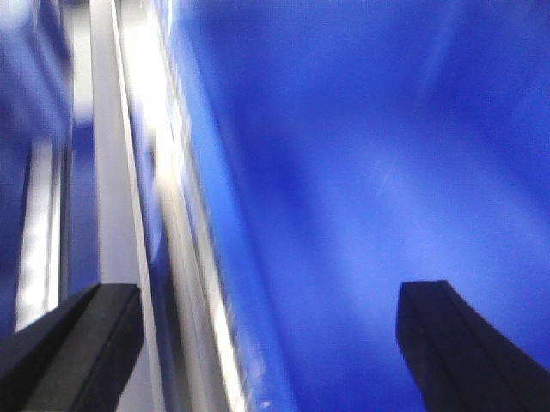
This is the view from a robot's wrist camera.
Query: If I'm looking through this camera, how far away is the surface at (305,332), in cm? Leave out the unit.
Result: 35.2
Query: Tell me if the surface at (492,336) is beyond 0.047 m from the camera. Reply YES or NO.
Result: YES
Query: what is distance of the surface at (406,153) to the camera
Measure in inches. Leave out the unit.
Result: 19.2
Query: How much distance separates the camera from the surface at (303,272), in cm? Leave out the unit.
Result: 38.6
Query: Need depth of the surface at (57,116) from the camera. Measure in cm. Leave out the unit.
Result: 48.1
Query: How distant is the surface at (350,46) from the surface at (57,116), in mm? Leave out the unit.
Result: 337
